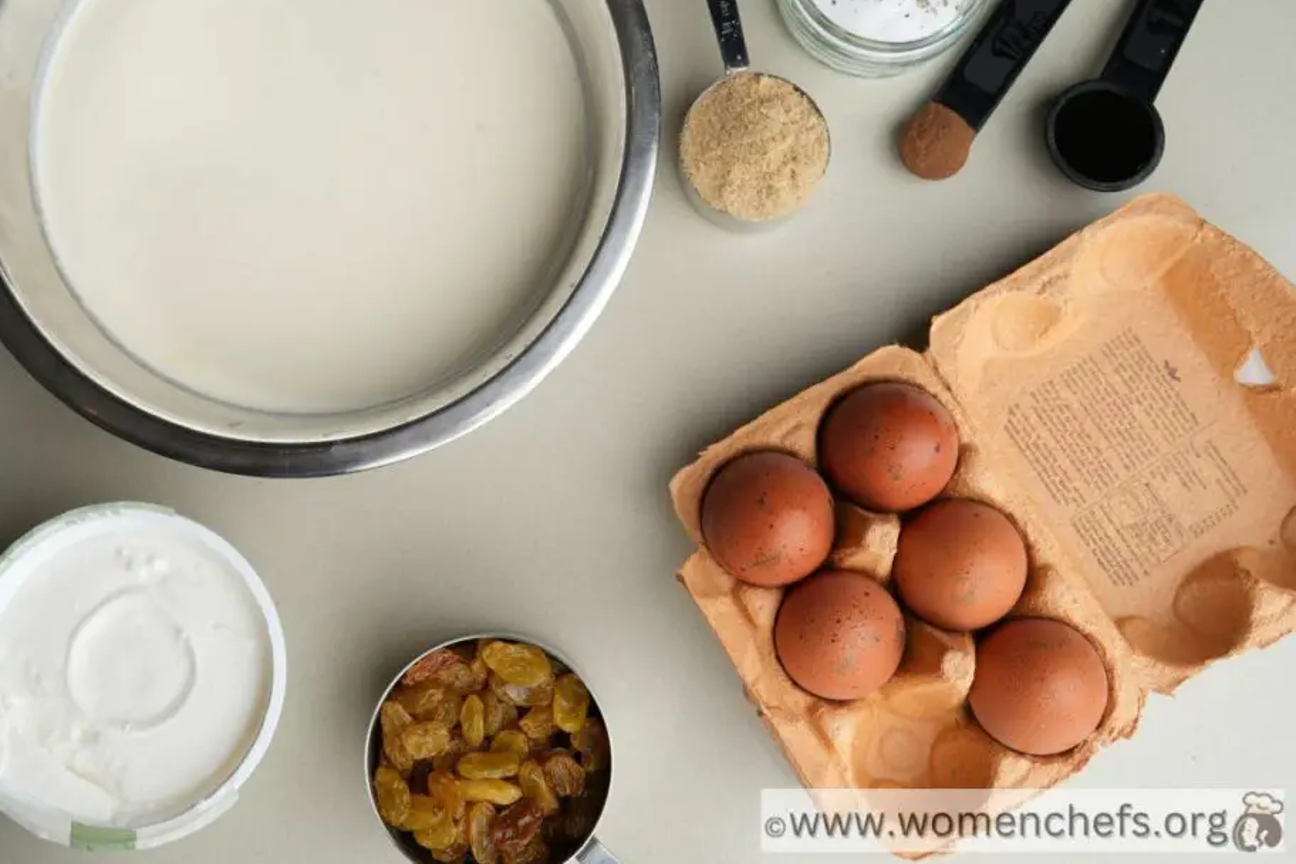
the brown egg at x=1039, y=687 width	4.5 cm
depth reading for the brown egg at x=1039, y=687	54.3 cm
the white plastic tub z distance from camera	54.6 cm
